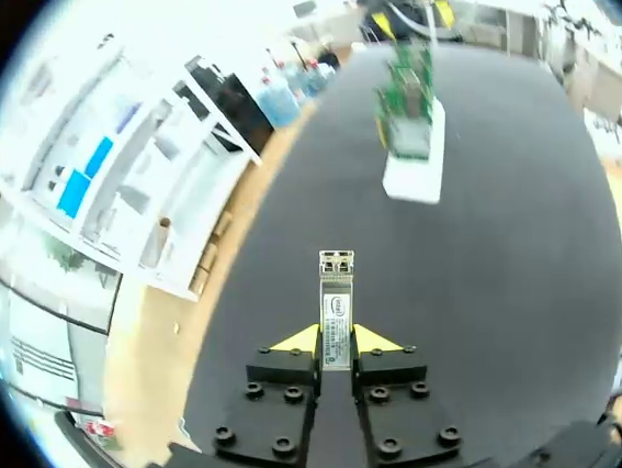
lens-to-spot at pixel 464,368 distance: 0.18 m
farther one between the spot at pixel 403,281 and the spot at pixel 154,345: the spot at pixel 154,345
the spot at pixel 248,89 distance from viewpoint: 1.57 m
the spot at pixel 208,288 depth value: 1.41 m
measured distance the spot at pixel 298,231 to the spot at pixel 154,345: 1.89 m
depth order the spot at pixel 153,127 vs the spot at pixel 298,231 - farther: the spot at pixel 153,127
